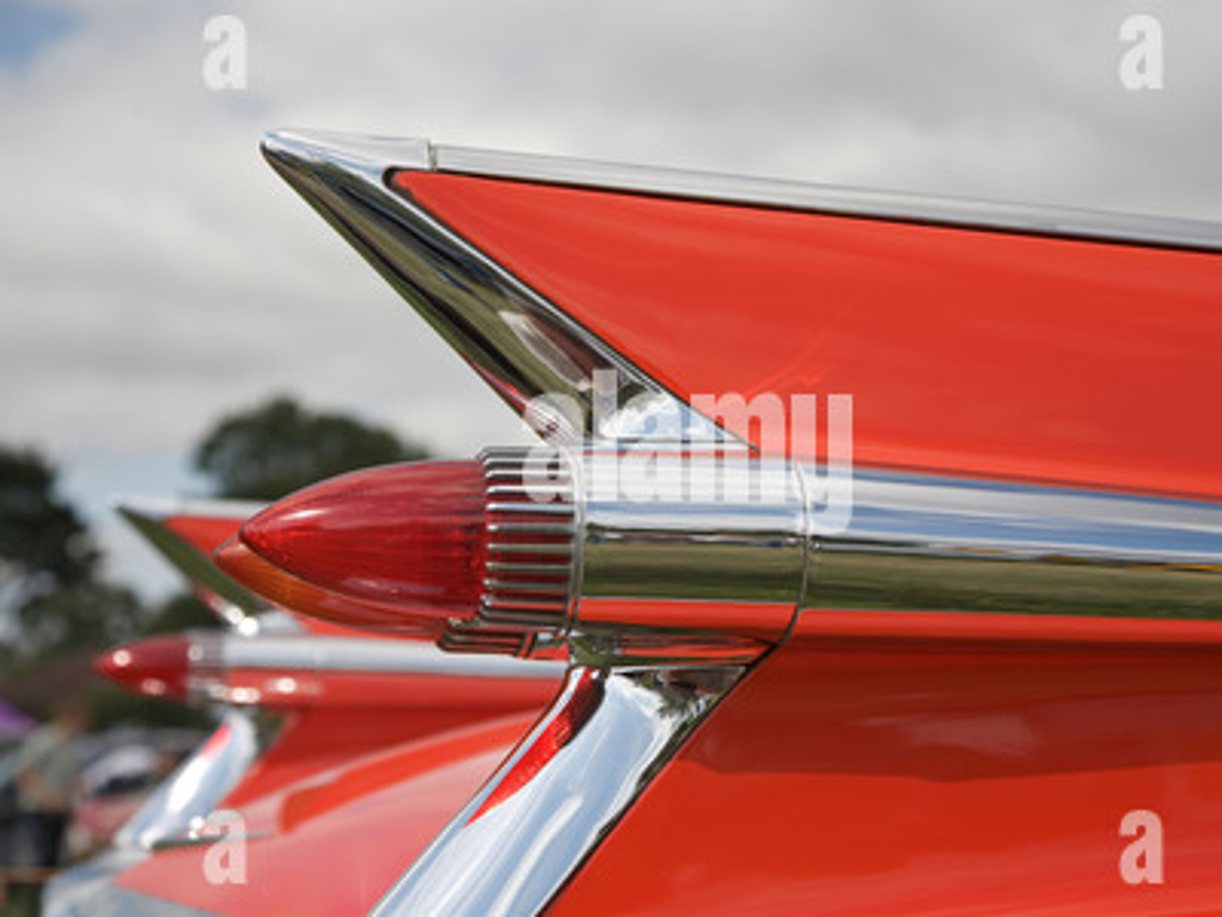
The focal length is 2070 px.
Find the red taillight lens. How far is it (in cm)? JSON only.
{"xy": [386, 539], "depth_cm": 104.2}
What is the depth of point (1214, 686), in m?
1.150
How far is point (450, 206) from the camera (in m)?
1.085
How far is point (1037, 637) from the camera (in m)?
1.099
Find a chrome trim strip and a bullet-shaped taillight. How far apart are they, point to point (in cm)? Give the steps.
Chrome trim strip: at (478, 298), depth ≈ 109.1 cm
Bullet-shaped taillight: at (536, 554), depth ≈ 103.4 cm
Gap across the image ≈ 13.8 cm
Depth gap = 109.1 - 103.4 = 5.7 cm
Total distance = √(gap across the image² + depth gap²) = √(13.8² + 5.7²) = 14.9 cm
